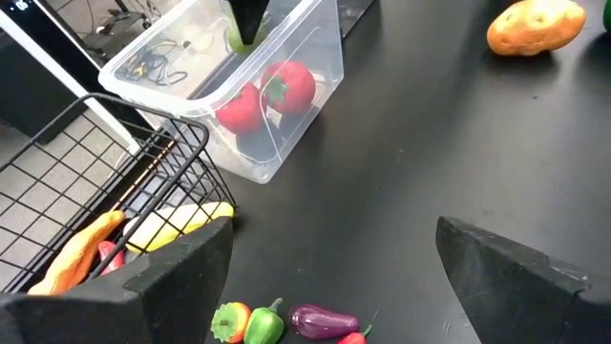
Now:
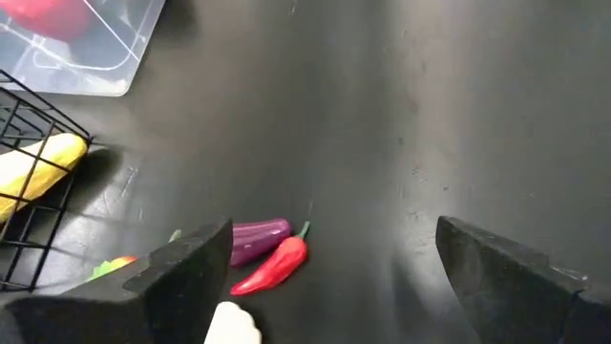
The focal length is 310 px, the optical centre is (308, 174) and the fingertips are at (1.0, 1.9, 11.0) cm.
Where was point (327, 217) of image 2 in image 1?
[387, 327]
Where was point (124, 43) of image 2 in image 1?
[276, 146]
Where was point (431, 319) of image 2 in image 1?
out of view
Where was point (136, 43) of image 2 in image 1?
[284, 148]
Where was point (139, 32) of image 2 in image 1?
[288, 140]
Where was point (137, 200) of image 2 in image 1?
[257, 261]
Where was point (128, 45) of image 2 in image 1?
[278, 148]
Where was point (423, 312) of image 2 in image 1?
out of view
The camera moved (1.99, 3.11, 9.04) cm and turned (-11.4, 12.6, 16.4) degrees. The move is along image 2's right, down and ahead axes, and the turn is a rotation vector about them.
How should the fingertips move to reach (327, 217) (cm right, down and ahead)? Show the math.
In image 1: (387, 327)
Lens distortion: small
With the camera's turn undone = (387, 327) rotated by (11.4, -12.6, -16.4) degrees = (342, 237)
Shift in y = 237 - 217 = 20 px
Pixels from centre = 237 - 174 = 63 px
Depth = (focal length * move down - pixels from centre * move ahead) / shift = (310 * 3.11 - 63 * 9.04) / 20 = (964.1 - 569.52) / 20 = 394.58 / 20 = 19.7 cm
Right of the camera = (x - centre x) * depth / focal length = (327 - 308) * 19.7 / 310 = 1.2 cm
Down from the camera = (y - centre y) * depth / focal length = (217 - 174) * 19.7 / 310 = 2.7 cm
Offset = (right, down, depth) - fingertips = (1.2, 2.7, 19.7) - (1.0, 1.9, 11.0) = (0.2, 0.8, 8.7) cm
If I closed now, would that point be between the fingertips? no
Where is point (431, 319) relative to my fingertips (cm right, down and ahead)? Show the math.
In image 1: out of view, so can't triangulate
Depth: about 16.4 cm
Right of the camera = (x - centre x) * depth / focal length = (431 - 308) * 16.4 / 310 = 6.5 cm
Down from the camera = (y - centre y) * depth / focal length = (319 - 174) * 16.4 / 310 = 7.7 cm
Offset = (right, down, depth) - fingertips = (6.5, 7.7, 16.4) - (1.0, 1.9, 11.0) = (5.5, 5.8, 5.4) cm
If I closed now, would that point be between the fingertips? no
